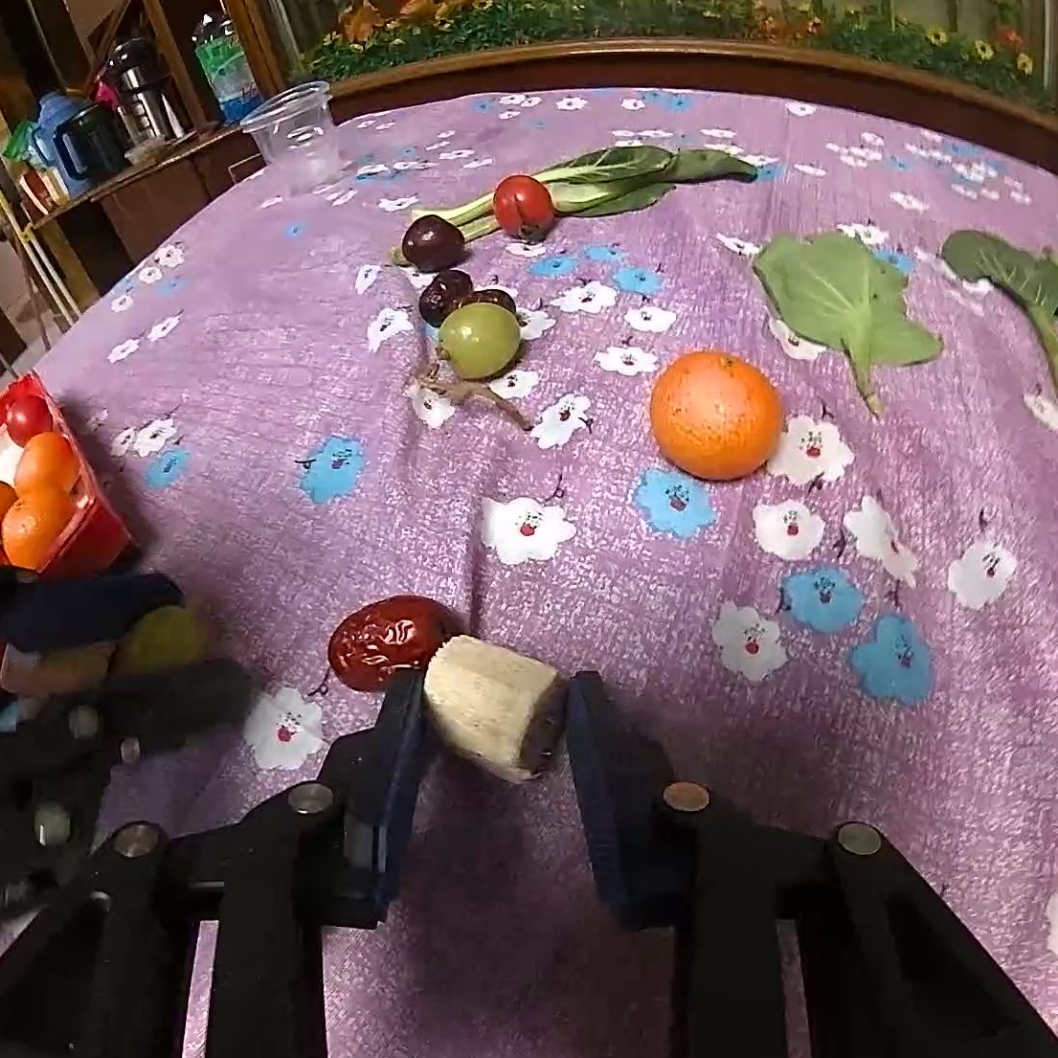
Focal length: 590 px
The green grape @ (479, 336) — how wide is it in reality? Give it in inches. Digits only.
1.1
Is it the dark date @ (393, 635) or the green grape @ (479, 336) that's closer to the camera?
dark date
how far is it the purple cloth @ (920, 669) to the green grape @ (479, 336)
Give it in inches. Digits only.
6.5
